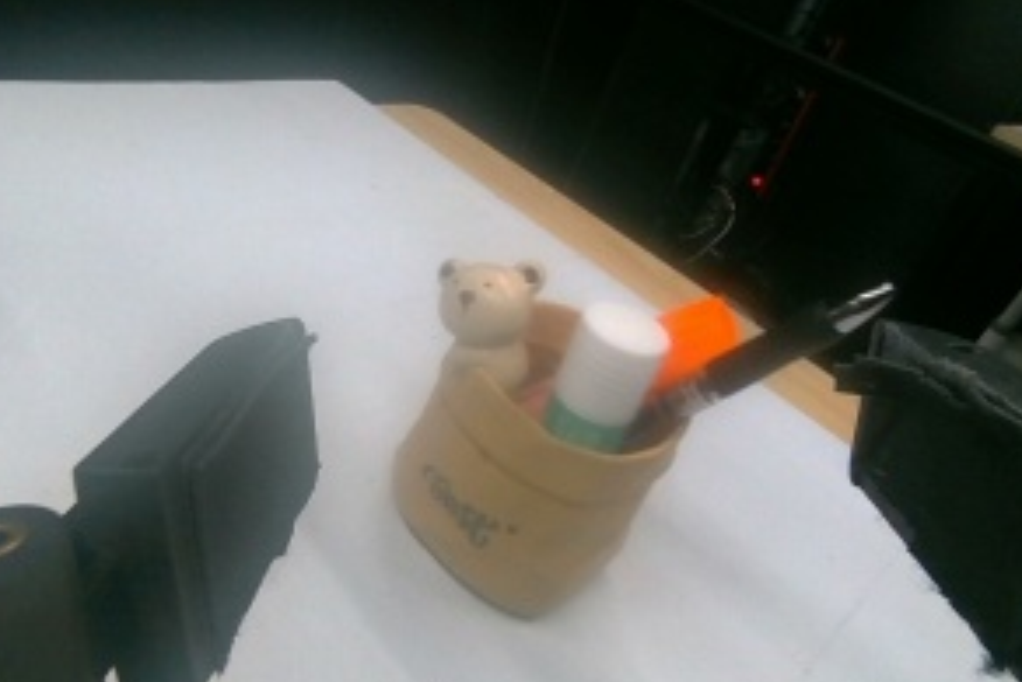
**Estimate the width of the white-capped glue stick at <621, 341>: is it below 4.9 cm?**
Yes.

**Which way in the image, up or down, should the robot move the white-capped glue stick at <621, 341> to put it at the tan pouch-shaped holder at <516, 501>?**
down

